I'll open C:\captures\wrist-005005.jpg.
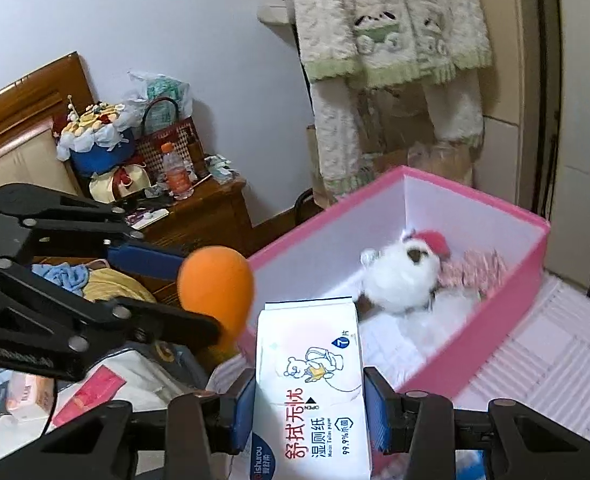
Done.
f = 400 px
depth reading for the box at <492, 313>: 296 mm
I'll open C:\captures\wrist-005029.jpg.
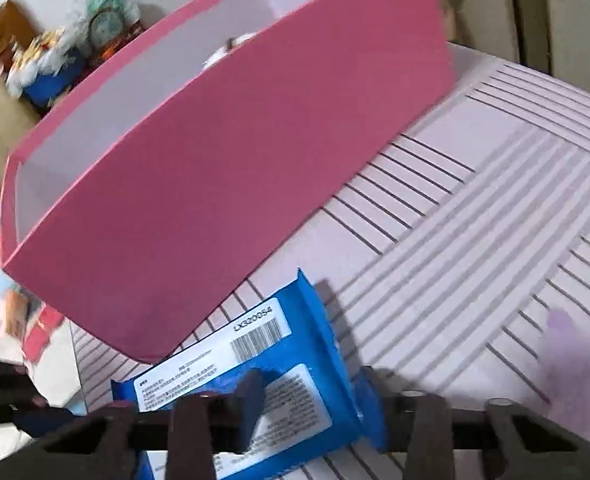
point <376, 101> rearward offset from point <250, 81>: 51 mm
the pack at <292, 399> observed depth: 147 mm
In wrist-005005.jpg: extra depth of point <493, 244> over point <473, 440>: 319 mm
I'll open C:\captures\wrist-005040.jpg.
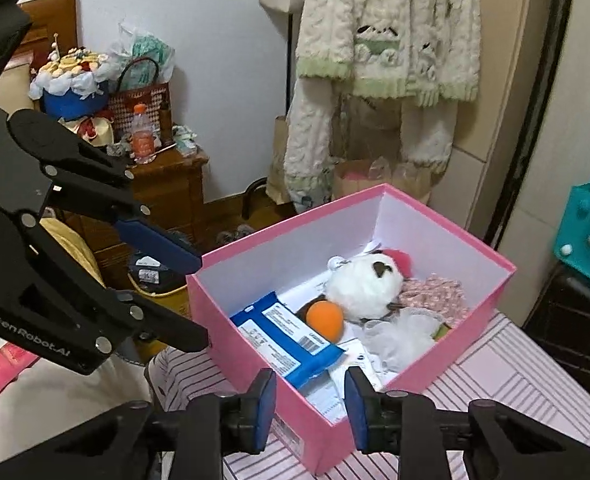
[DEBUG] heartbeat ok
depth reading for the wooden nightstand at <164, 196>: 1094 mm
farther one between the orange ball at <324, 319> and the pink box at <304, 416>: the orange ball
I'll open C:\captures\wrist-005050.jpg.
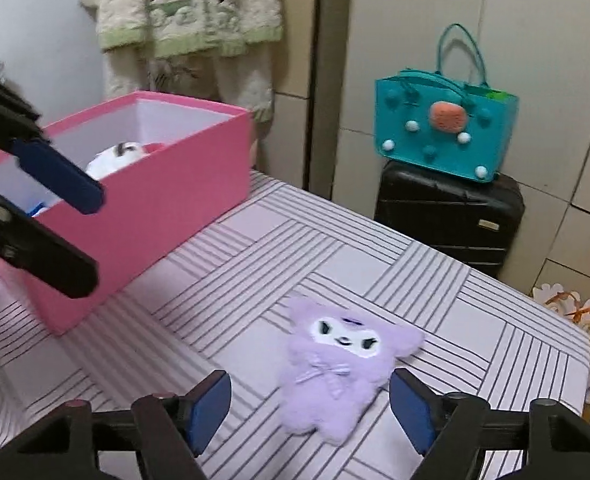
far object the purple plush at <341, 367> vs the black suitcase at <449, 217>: the black suitcase
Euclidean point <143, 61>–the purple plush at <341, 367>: 1007 mm
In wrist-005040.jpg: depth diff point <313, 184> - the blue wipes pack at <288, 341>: 725 mm
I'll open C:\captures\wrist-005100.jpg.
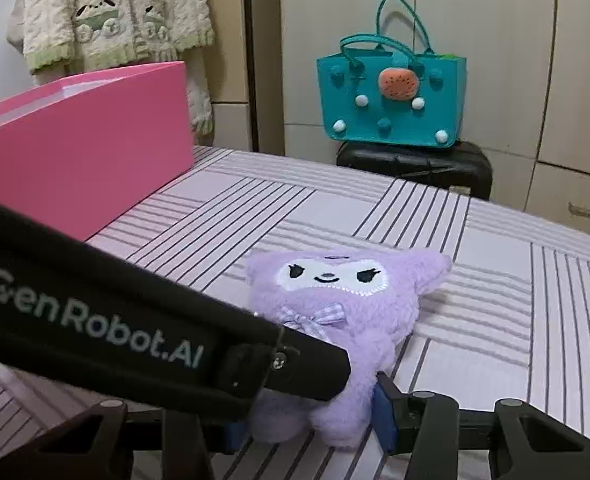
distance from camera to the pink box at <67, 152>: 237 mm
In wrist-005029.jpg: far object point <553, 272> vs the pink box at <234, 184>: the pink box at <234, 184>
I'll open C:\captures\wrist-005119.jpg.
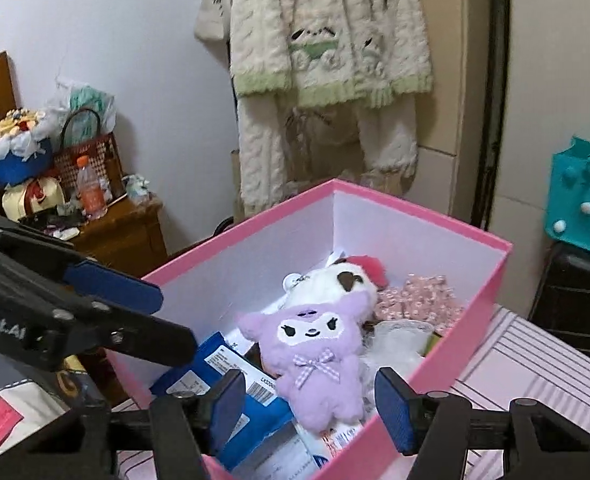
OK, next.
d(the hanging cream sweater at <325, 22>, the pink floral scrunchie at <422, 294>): 726 mm
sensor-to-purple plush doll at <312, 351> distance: 265 mm
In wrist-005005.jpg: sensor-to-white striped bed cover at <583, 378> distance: 298 mm
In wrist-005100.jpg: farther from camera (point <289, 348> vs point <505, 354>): point <505, 354>
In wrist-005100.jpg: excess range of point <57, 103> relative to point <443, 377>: 59 mm
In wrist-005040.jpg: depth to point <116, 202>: 189 mm
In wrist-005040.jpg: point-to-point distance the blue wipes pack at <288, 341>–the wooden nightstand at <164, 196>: 830 mm
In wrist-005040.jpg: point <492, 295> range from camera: 348 mm
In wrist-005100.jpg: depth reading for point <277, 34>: 1104 mm
